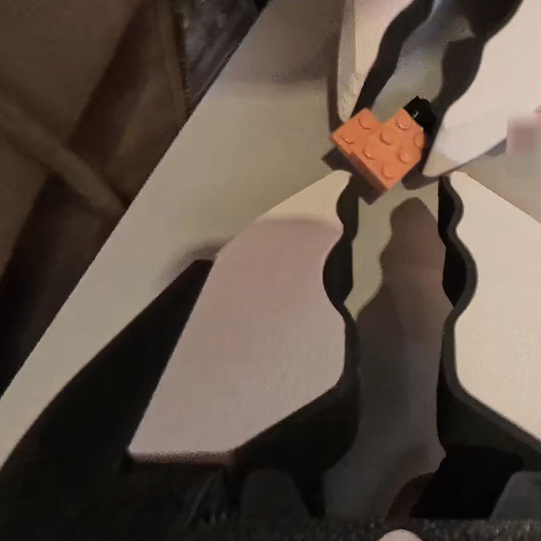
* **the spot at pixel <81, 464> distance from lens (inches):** 2.9
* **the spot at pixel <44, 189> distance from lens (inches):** 5.8
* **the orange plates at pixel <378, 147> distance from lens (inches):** 5.8
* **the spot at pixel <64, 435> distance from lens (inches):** 3.0
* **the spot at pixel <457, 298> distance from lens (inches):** 4.0
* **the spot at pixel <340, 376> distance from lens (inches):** 3.0
